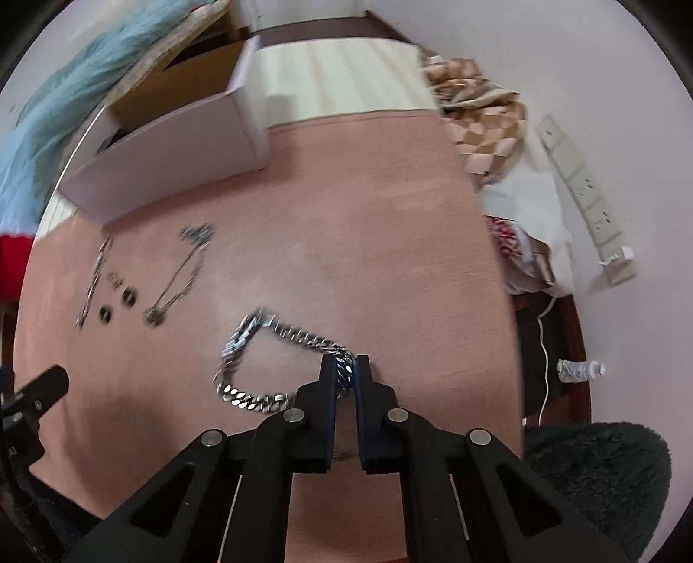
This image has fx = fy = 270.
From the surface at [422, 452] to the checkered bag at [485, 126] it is 706mm.
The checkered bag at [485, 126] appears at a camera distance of 491mm.
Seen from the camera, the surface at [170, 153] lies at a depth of 130mm.
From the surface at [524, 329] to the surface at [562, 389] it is 214mm.
